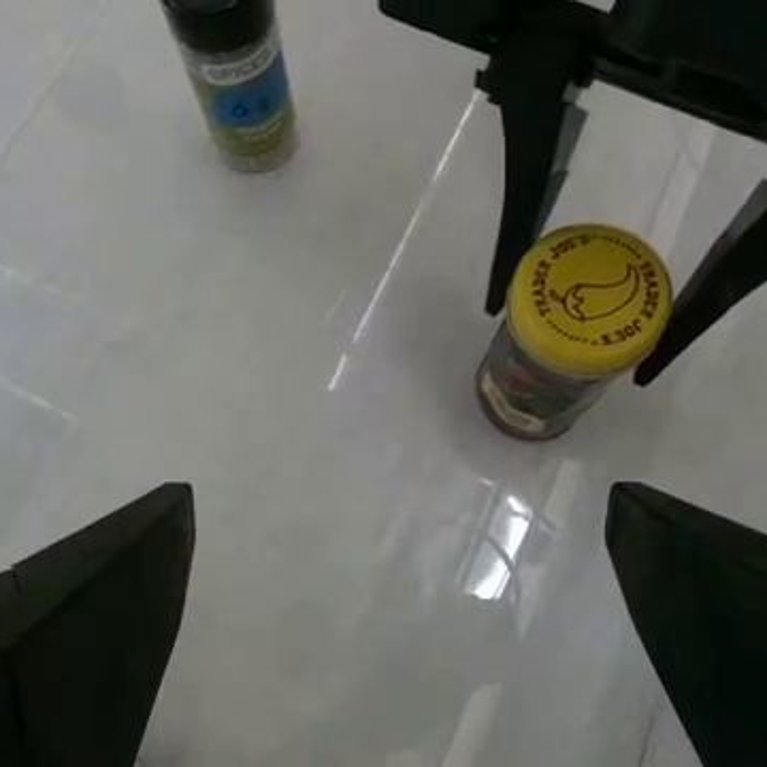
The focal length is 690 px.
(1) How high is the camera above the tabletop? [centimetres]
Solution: 31.1 cm.
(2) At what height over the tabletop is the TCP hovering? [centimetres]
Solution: 20.0 cm.
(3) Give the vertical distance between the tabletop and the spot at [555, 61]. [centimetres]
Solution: 14.7 cm.
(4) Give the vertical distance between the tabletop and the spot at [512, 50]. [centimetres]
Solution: 14.6 cm.
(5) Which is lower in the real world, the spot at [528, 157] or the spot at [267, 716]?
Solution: The spot at [267, 716].
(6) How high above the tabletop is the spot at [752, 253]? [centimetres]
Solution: 12.8 cm.
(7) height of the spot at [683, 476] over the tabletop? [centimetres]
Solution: 0.0 cm.
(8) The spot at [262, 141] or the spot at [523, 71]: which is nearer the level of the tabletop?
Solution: The spot at [262, 141].
